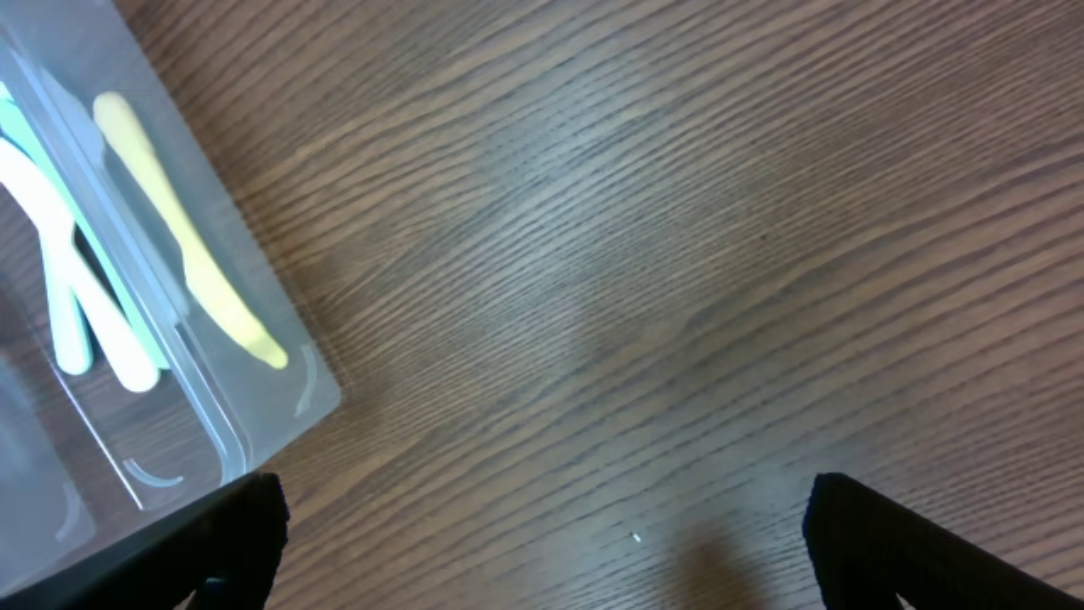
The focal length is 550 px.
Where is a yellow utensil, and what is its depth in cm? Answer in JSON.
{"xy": [215, 295], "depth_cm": 29.1}
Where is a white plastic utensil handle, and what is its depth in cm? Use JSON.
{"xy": [27, 185], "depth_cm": 30.7}
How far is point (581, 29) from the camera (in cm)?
25.4
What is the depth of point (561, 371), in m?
0.28
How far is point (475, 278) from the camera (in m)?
0.28
